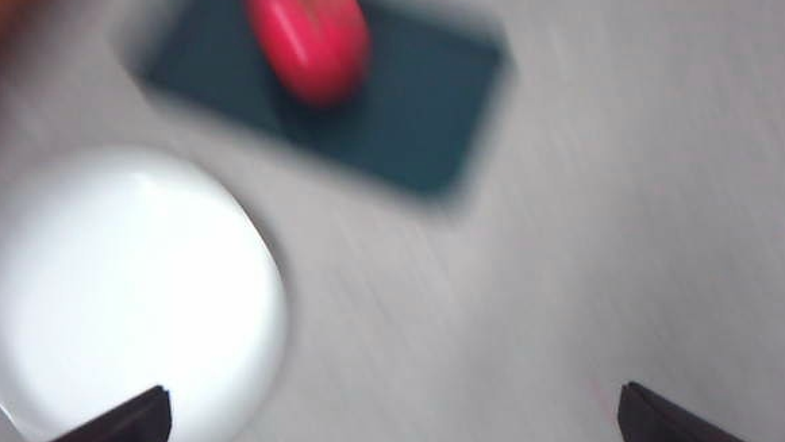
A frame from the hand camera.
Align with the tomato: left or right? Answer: Left.
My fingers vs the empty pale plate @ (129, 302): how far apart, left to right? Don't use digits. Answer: Left: seventeen centimetres.
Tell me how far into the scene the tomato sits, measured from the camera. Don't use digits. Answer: Forty centimetres.
